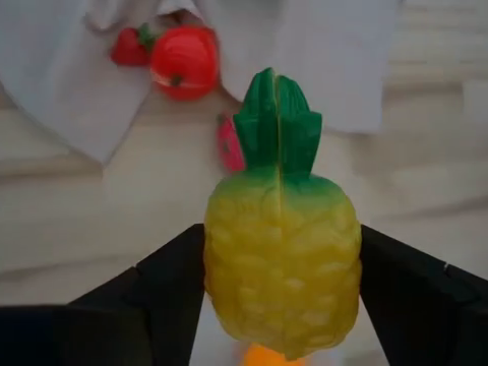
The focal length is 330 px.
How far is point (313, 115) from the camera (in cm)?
8.8
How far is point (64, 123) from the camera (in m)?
0.27
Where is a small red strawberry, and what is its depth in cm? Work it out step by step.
Pixel: (136, 40)
Edges: (133, 28), (133, 65)
Size in pixels = 65 - 28 = 37 px
Physical size ≈ 3.0 cm
Distance from the camera = focal length × physical size / size in pixels = 330 × 3.0 / 37 = 26.8 cm
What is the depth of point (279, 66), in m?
0.31
